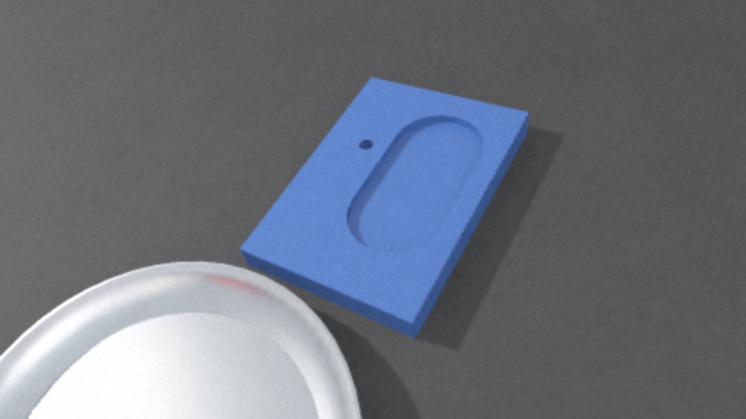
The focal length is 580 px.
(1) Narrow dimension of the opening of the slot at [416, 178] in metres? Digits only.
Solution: 0.048
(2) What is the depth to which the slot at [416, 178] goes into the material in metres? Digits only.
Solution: 0.005
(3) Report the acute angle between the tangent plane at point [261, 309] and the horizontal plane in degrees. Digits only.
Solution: 34
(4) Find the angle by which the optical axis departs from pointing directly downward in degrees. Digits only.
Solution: 40
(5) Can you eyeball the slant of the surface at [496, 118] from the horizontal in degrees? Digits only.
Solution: 0
